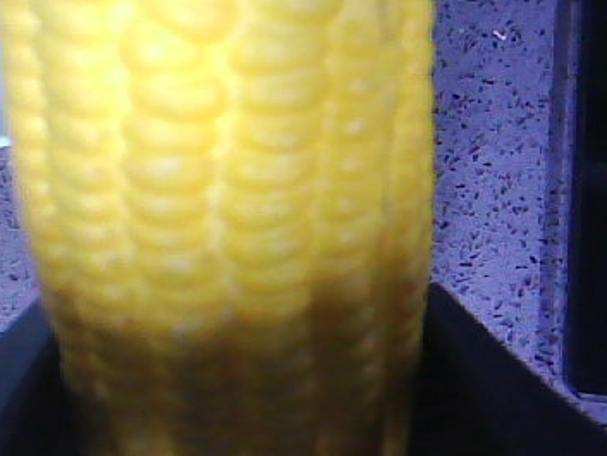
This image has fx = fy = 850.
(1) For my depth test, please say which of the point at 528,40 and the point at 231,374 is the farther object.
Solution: the point at 528,40
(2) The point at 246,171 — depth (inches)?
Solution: about 3 inches
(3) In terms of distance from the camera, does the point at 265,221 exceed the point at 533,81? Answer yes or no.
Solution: no
